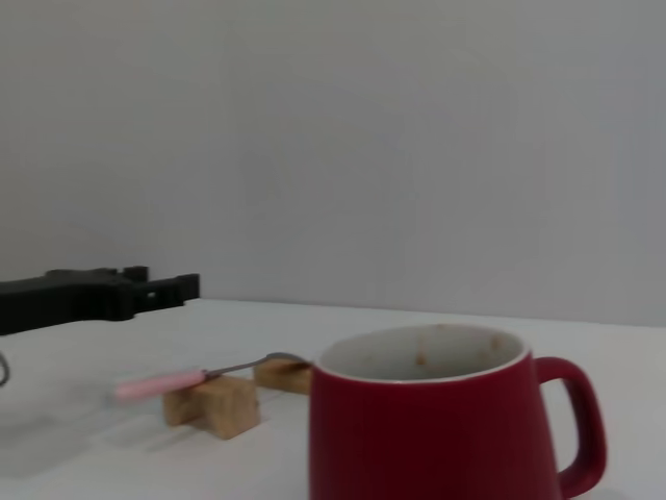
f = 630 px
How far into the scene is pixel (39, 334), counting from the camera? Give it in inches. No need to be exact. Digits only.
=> 31
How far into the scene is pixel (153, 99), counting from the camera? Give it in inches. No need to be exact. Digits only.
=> 33
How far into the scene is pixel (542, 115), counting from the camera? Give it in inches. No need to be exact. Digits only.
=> 22
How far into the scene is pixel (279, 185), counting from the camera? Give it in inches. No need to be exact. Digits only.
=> 30
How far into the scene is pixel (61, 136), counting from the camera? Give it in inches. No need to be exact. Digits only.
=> 37
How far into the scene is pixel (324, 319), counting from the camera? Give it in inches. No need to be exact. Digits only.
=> 28
